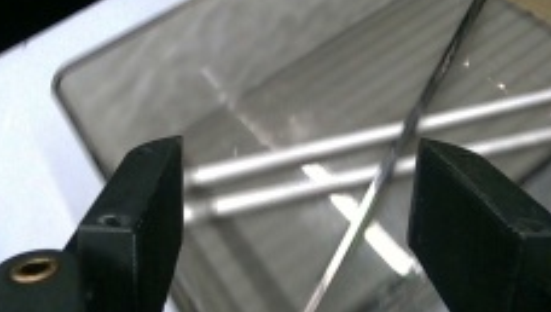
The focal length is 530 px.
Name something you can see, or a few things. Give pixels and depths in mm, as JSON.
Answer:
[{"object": "bin", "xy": [134, 66], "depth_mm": 239}]

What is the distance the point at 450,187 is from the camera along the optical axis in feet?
0.301

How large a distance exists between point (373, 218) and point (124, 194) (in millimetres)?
179

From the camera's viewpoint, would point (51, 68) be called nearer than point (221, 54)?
No

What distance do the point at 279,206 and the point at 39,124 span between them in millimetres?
156

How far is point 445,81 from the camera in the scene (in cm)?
28.5

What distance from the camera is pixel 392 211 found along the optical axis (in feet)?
0.808

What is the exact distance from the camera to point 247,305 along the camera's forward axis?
0.230m

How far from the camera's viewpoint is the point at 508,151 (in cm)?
25.6

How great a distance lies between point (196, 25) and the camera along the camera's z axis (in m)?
0.245

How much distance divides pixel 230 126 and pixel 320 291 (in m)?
0.102

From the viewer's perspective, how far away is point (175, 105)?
0.891 ft

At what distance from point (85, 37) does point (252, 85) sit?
127mm

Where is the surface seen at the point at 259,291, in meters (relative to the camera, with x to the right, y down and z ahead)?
(-0.007, 0.059, 0.232)

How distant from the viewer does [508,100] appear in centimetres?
27.1

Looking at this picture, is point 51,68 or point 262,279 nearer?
point 262,279

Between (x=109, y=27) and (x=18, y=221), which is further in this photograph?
(x=109, y=27)

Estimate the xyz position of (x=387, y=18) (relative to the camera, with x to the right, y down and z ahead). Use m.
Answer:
(0.067, -0.083, 0.316)
